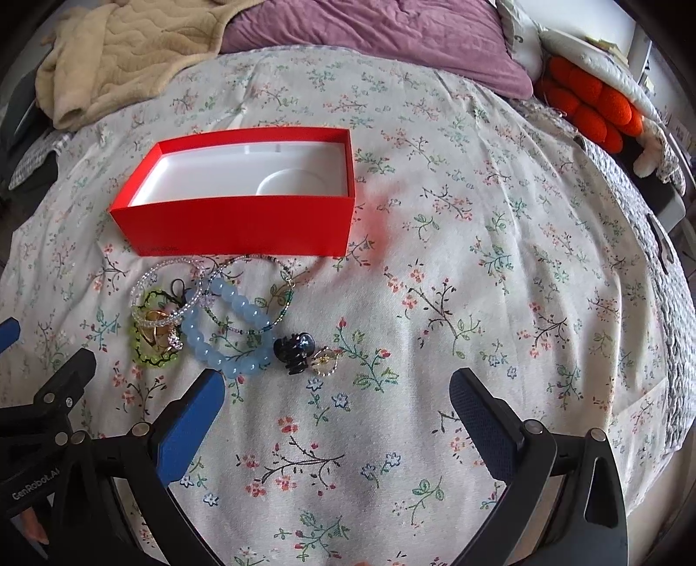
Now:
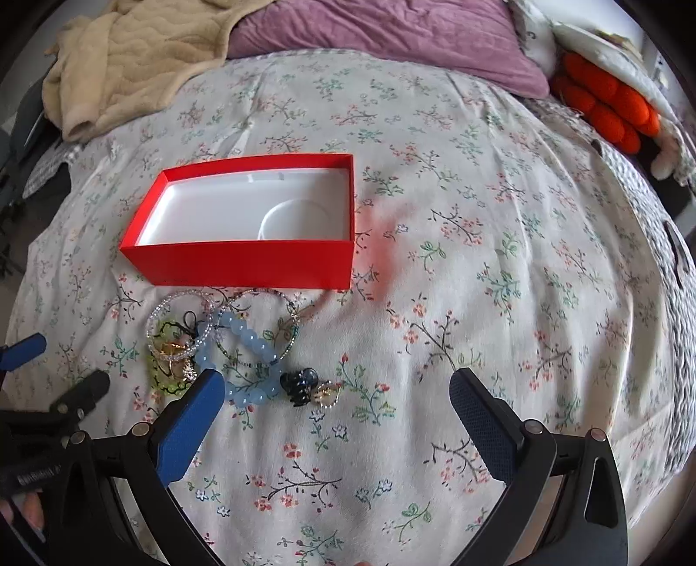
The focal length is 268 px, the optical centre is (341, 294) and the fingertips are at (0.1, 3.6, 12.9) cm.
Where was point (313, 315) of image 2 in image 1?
[308, 280]
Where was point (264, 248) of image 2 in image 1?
[262, 204]
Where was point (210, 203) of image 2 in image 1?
[205, 171]
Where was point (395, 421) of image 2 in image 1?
[399, 388]
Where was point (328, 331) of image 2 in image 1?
[324, 295]
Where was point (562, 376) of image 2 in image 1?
[560, 345]
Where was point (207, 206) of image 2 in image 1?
[202, 174]
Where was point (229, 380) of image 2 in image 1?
[218, 350]
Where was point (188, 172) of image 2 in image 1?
[183, 143]
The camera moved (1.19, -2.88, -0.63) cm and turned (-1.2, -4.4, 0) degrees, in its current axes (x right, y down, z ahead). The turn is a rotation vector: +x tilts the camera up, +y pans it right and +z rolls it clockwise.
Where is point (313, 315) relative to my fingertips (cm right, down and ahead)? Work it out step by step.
In image 1: (308, 280)
Lens distortion: small
Without the rotation = (308, 280) rotated by (1.2, 4.4, 0) degrees = (329, 274)
Disparity in y = 274 − 315 = -41 px
Pixels from centre = 274 − 294 = -20 px
Depth = (focal length × move down − pixels from centre × move ahead) / disparity = (268 × (-2.88) − (-20) × (-0.63)) / (-41) = (-771.84 − 12.6) / (-41) = -784.44 / (-41) = 19.1 cm
Right of the camera = (x − centre x) × depth / focal length = (313 − 341) × 19.1 / 268 = -2.0 cm
Down from the camera = (y − centre y) × depth / focal length = (315 − 294) × 19.1 / 268 = 1.5 cm
Offset = (right, down, depth) − fingertips = (-2.0, 1.5, 19.1) − (0.1, 3.6, 12.9) = (-2.1, -2.1, 6.2) cm
Would closing now pinch that exact spot? no
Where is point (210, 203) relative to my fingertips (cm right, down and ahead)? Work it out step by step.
In image 1: (205, 171)
Lens distortion: too large to triangulate
Depth by eye ≈ 19.8 cm
Right of the camera ≈ -11.0 cm
Down from the camera ≈ -7.7 cm
Offset = (right, down, depth) − fingertips = (-11.0, -7.7, 19.8) − (0.1, 3.6, 12.9) = (-11.1, -11.3, 6.9) cm
Would closing now pinch that exact spot? no
